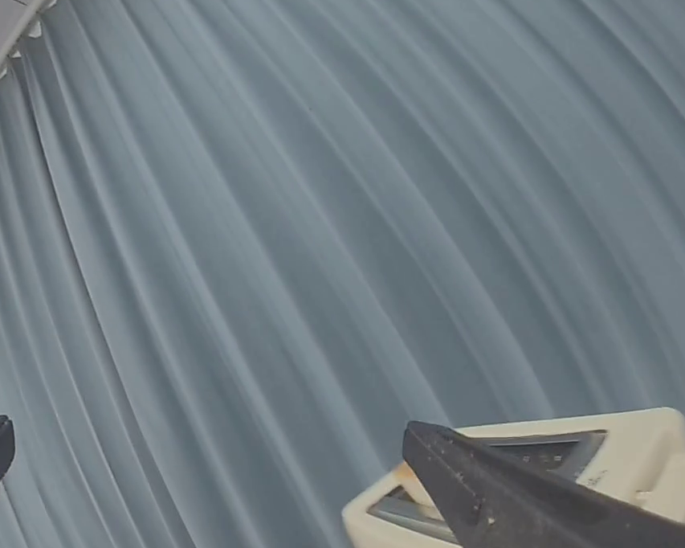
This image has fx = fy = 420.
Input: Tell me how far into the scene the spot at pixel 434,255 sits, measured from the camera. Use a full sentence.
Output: The spot at pixel 434,255 lies at roughly 93.9 cm from the camera.
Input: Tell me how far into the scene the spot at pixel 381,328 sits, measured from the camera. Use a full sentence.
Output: The spot at pixel 381,328 lies at roughly 97.1 cm from the camera.
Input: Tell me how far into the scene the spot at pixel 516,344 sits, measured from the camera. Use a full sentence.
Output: The spot at pixel 516,344 lies at roughly 87.8 cm from the camera.
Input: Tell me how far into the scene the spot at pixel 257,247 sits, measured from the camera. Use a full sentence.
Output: The spot at pixel 257,247 lies at roughly 104.2 cm from the camera.
